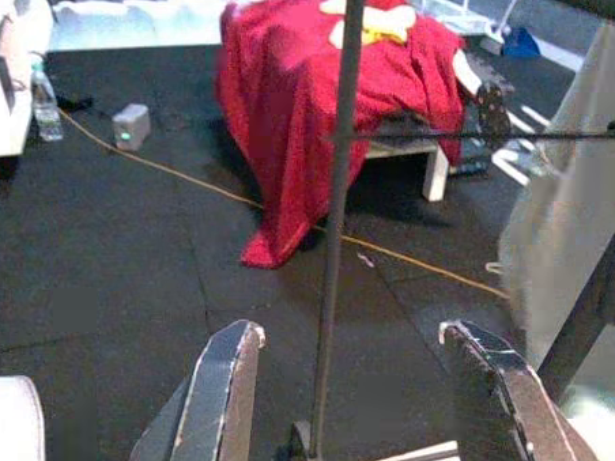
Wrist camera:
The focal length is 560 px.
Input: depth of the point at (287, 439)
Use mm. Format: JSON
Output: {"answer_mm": 970}
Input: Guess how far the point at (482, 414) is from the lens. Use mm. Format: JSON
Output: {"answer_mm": 82}
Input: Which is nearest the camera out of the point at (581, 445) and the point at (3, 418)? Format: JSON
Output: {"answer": "point at (581, 445)"}
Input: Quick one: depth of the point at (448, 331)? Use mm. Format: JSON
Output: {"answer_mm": 109}
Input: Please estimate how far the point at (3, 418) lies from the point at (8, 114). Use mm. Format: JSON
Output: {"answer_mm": 1095}
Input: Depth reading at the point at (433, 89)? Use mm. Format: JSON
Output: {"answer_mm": 1302}
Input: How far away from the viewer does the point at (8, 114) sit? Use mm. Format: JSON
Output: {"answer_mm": 1486}
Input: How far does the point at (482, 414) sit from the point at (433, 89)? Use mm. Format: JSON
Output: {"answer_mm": 1299}
